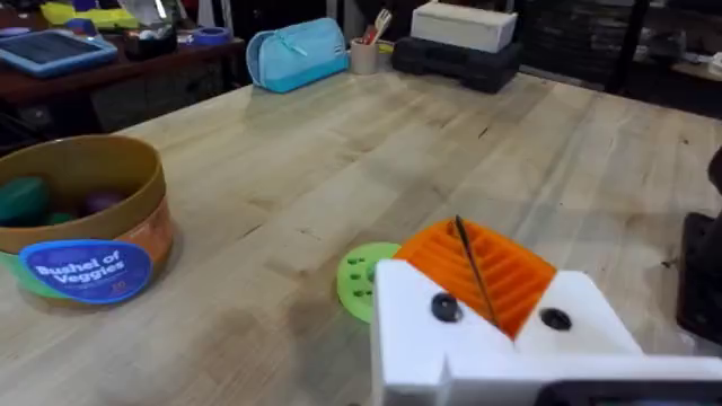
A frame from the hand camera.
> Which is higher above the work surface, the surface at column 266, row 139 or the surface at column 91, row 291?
the surface at column 91, row 291
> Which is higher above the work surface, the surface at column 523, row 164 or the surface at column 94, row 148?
the surface at column 94, row 148
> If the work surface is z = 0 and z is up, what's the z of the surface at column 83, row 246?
80 millimeters
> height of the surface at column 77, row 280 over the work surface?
48 millimeters
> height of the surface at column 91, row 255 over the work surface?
69 millimeters
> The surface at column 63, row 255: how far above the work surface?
76 millimeters
